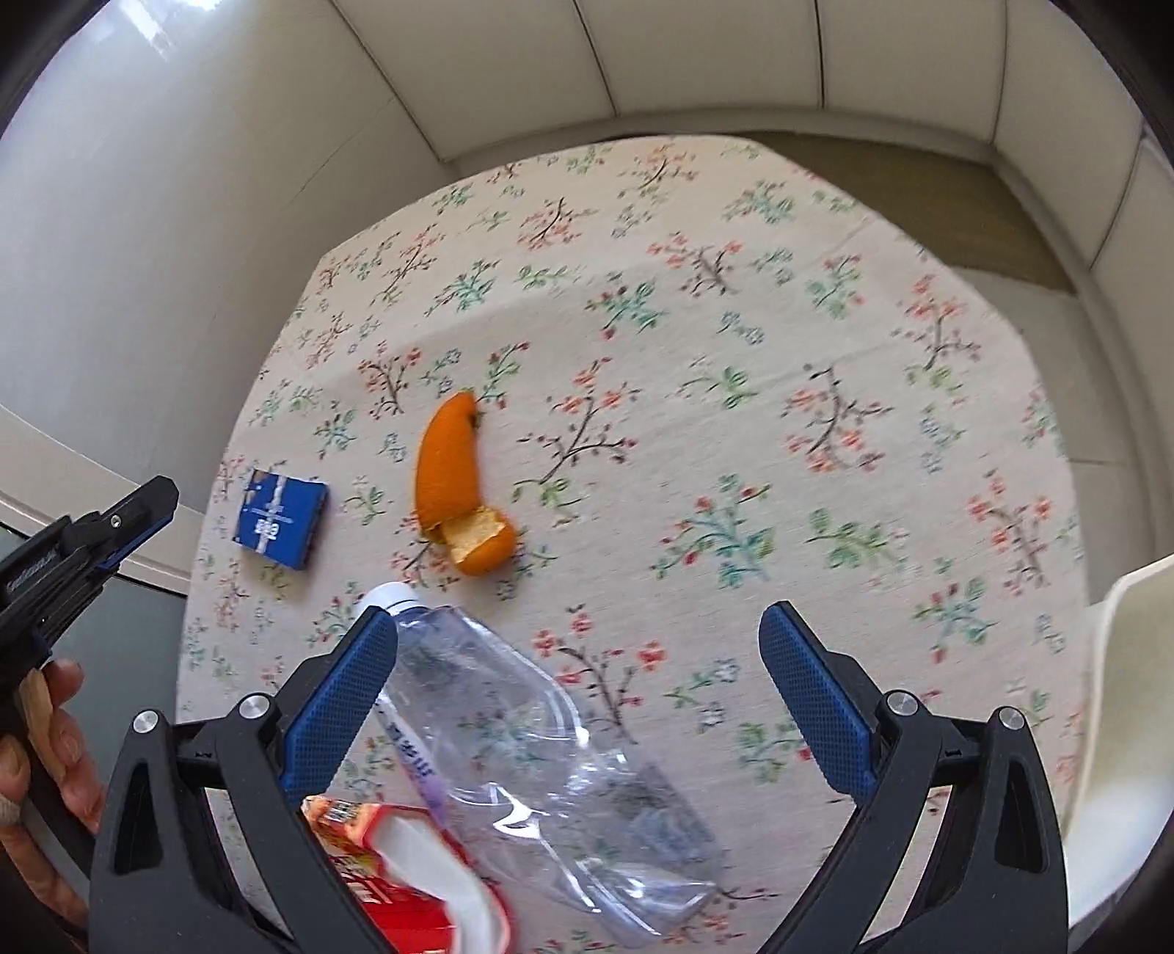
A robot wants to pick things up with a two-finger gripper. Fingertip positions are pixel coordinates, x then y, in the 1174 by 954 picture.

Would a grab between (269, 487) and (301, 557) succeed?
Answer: No

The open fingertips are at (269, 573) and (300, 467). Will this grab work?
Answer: Yes

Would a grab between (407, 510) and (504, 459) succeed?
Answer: Yes

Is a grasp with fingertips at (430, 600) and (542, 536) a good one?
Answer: No

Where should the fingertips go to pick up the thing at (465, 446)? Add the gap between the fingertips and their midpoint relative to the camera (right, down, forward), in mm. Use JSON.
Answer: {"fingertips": [[411, 512], [498, 462]], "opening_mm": 54, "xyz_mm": [-62, 2, 218]}

